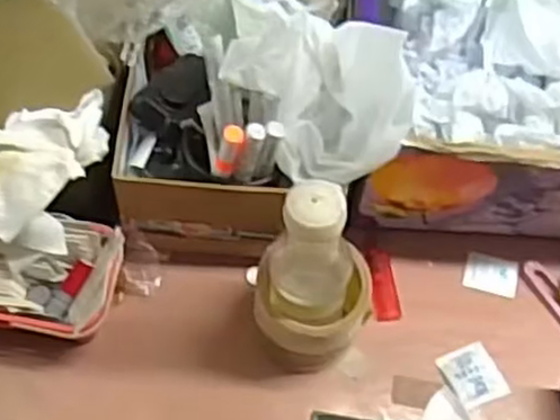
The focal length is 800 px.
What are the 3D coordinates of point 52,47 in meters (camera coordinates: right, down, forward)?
(-0.180, -0.127, 0.631)

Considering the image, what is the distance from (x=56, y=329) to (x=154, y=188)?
0.462 ft

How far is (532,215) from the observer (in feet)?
2.265

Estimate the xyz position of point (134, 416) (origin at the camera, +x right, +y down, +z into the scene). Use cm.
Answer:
(-11.9, 16.9, 64.2)

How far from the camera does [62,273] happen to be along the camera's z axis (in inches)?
25.08

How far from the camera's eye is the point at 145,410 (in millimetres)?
644

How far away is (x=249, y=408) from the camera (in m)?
0.640

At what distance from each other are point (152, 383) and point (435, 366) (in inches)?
9.29

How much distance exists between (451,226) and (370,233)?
72mm

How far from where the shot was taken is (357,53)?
1.903ft

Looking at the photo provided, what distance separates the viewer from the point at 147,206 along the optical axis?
0.660 m

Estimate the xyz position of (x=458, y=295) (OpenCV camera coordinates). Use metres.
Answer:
(0.155, 0.076, 0.707)

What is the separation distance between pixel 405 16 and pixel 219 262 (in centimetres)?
27.1

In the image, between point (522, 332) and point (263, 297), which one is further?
point (522, 332)

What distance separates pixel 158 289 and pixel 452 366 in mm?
254

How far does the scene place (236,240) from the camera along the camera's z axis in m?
0.672

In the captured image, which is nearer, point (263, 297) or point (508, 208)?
point (263, 297)

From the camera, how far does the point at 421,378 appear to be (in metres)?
0.661

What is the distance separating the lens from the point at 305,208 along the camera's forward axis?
1.690ft

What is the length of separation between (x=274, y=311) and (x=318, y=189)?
0.422 ft
